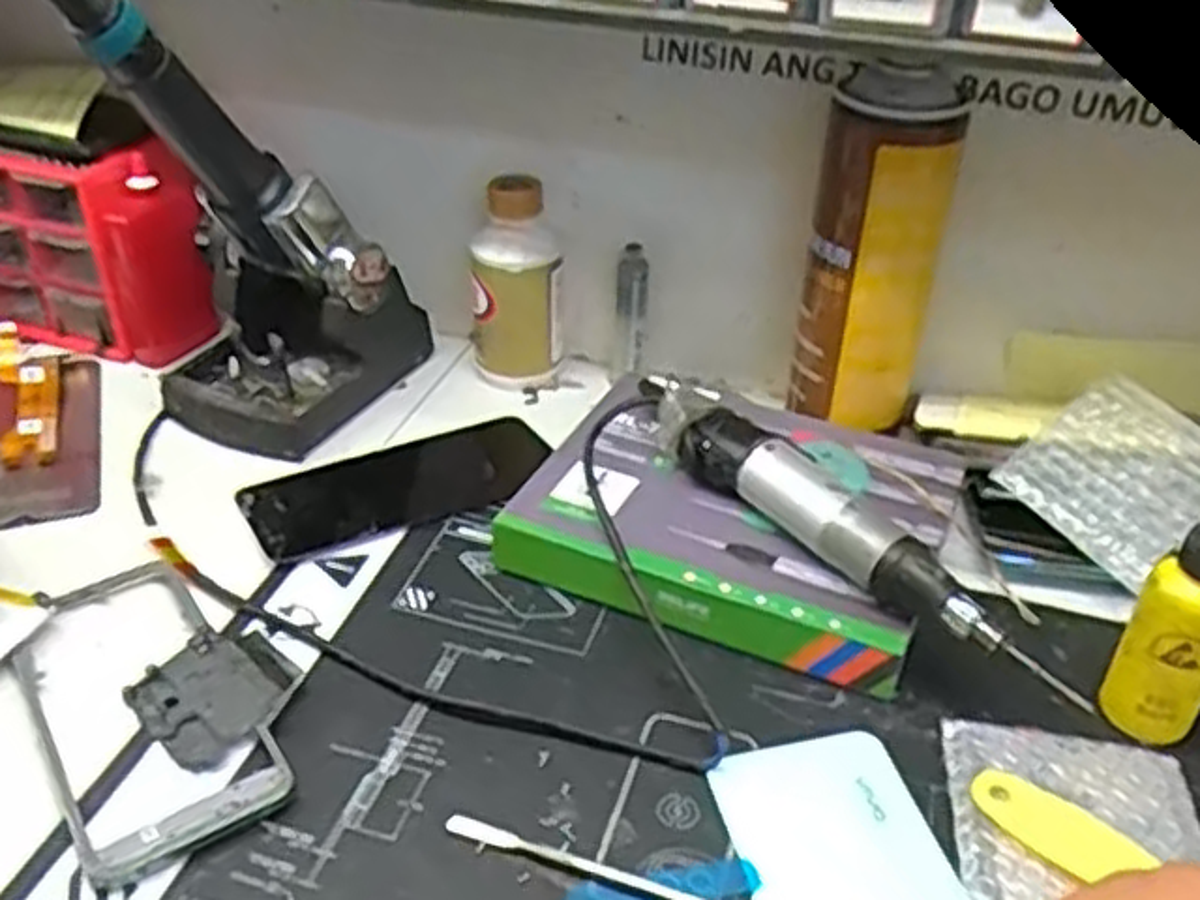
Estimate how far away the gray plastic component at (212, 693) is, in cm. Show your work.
Edges: (154, 740), (267, 640)
Real size: about 6.2 cm
Apparent size = sqrt((267 - 154)^2 + (740 - 640)^2) = 151 px
Focal length: about 1120 px
Distance = focal length * real size / apparent size = 1120 * 6.2 / 151 = 46.0 cm
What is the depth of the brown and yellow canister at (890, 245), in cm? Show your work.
Edges: (908, 66), (850, 428)
Real size: about 18.6 cm
Apparent size = sqrt((908 - 850)^2 + (428 - 66)^2) = 367 px
Distance = focal length * real size / apparent size = 1120 * 18.6 / 367 = 56.8 cm
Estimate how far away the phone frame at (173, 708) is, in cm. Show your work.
Edges: (0, 586), (108, 894)
Real size: about 13.3 cm
Apparent size = sqrt((108 - 0)^2 + (894 - 586)^2) = 326 px
Distance = focal length * real size / apparent size = 1120 * 13.3 / 326 = 45.7 cm
